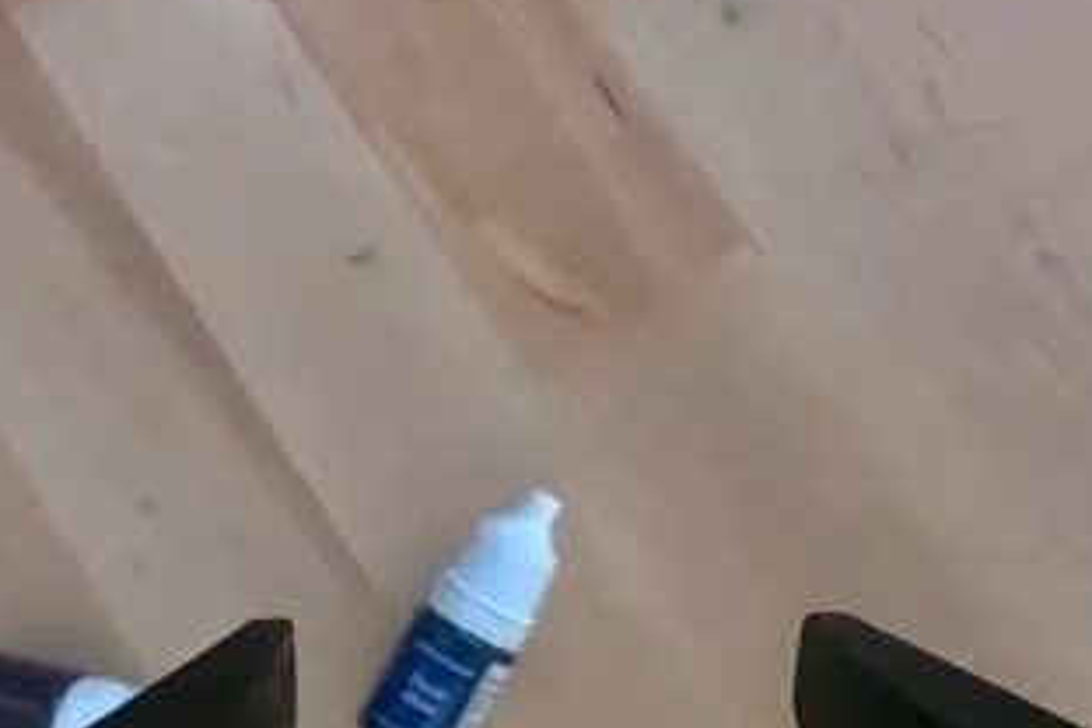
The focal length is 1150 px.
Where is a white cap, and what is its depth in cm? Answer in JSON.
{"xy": [505, 568], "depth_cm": 18.2}
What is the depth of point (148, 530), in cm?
21.2
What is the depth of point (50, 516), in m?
0.217
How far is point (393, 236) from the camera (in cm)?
20.2
